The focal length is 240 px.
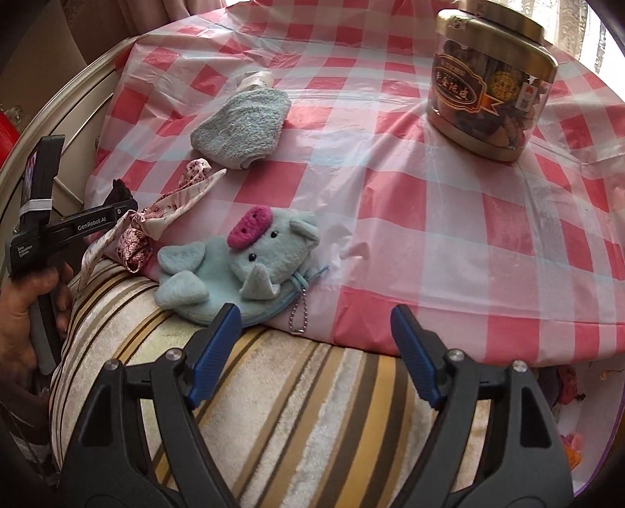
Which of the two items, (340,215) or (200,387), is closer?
(200,387)

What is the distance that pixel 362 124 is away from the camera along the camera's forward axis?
241mm

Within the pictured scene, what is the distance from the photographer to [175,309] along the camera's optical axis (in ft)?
0.431

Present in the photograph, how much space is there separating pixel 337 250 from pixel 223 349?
108 millimetres

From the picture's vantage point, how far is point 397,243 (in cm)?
16.8

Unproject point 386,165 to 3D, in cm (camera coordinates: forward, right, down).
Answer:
(20.5, 6.4, -7.2)

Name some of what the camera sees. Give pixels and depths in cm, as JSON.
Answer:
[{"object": "grey fluffy cloth", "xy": [242, 125], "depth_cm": 20.8}, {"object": "striped towel", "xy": [293, 410], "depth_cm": 9.4}, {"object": "gold-lidded snack jar", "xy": [488, 86], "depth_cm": 13.4}, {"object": "pale blue plush elephant", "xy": [258, 258], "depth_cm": 14.9}]

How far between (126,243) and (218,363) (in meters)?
0.169

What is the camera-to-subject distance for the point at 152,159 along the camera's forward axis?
27.6cm

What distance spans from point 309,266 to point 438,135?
0.203m

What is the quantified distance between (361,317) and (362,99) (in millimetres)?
269

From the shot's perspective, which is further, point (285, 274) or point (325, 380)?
point (285, 274)

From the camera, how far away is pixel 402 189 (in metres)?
0.190

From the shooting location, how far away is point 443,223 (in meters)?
0.171

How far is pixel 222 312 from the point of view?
10.2 centimetres

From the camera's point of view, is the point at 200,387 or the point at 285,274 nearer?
the point at 200,387

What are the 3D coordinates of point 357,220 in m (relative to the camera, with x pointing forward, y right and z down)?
(0.181, 0.031, -0.018)

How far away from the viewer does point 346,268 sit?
0.164m
